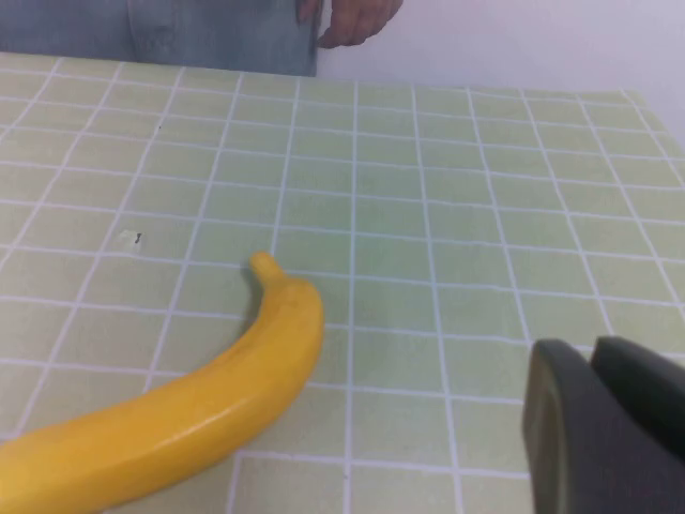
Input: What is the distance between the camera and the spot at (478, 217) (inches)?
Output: 18.4 in.
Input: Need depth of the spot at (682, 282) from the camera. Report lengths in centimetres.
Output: It's about 43.5 cm away.
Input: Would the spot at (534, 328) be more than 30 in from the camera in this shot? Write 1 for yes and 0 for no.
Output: 0
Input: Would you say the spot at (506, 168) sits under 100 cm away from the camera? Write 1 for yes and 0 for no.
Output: 1
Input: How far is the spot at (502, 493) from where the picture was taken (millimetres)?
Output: Maybe 297 mm.
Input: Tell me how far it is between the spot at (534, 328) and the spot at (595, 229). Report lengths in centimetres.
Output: ~12.8 cm
